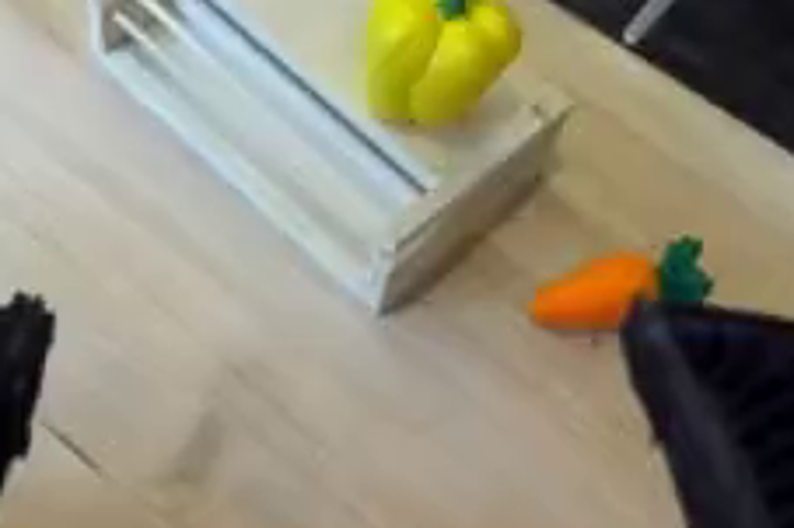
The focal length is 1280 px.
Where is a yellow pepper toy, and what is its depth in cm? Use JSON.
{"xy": [438, 29], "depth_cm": 47.6}
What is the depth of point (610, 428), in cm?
52.3
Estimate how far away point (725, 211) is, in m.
0.58
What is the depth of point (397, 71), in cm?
48.5
